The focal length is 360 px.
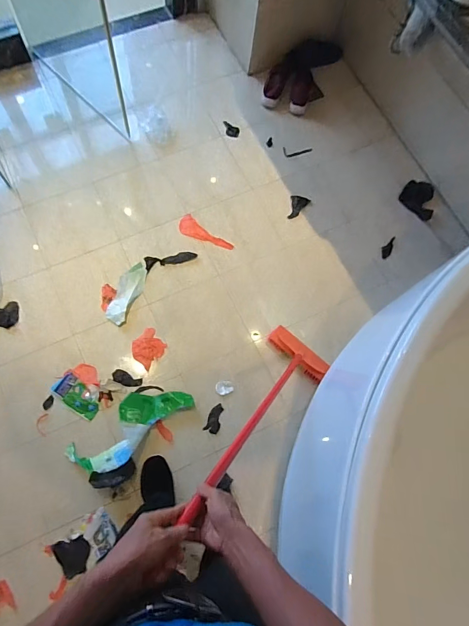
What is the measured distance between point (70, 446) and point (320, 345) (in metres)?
0.96

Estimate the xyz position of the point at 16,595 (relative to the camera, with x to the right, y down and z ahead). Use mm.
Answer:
(-644, 832, 921)

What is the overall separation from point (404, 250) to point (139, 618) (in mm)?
1465

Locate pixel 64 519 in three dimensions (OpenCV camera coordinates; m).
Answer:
(-0.536, 0.651, 1.022)

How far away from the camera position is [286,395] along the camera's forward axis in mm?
1267

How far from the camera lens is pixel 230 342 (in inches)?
51.77

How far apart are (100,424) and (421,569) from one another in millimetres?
1191

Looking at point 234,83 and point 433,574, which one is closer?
point 433,574

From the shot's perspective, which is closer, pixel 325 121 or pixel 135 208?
pixel 135 208

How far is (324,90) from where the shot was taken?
1.61 metres

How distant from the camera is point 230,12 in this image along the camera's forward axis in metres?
1.55

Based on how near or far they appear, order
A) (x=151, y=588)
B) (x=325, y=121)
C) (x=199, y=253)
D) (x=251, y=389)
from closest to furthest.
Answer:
(x=151, y=588) → (x=251, y=389) → (x=199, y=253) → (x=325, y=121)

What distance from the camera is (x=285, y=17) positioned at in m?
1.50

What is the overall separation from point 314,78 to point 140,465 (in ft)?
5.37

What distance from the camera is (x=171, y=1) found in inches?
62.58

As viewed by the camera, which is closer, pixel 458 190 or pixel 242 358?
pixel 242 358

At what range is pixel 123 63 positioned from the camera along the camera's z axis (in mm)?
1498

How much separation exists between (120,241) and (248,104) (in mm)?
781

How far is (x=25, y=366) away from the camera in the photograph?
1.19 meters

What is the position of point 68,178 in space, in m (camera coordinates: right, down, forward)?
(-0.668, -0.523, 1.443)

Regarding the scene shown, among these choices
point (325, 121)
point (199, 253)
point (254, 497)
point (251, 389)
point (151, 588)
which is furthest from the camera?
point (325, 121)

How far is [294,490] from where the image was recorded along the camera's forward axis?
101.4 cm

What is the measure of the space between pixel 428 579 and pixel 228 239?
137.0 cm
